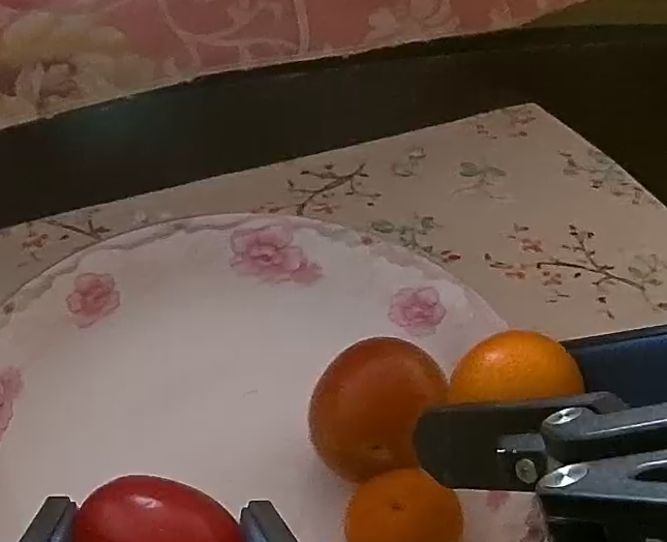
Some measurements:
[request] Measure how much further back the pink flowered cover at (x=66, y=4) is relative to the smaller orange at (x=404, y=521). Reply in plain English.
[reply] The range offset of the pink flowered cover at (x=66, y=4) beyond the smaller orange at (x=404, y=521) is 9 cm.
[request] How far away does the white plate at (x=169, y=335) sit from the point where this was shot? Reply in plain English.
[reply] The range from the camera to the white plate at (x=169, y=335) is 26 cm.
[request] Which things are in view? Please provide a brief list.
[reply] Plate, orange fruits, reddish-orange fruit, glossy red object, mechanical grippers, floral-patterned surface, pink floral fabric.
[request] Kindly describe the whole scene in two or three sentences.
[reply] A pale plate decorated with pink flowers rests on a cream surface patterned with small branches and blossoms. Several orange and reddish-orange fruits lie beside a dark mechanical gripper on the right, while a glossy red object sits between two jaws at the bottom edge. A pink floral fabric is visible at the top, beyond a dark band.
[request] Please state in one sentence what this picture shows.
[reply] The picture shows a flower-patterned plate holding orange and reddish-orange fruits, with a shiny red object between gripper jaws at the bottom and another dark mechanical gripper at the right.
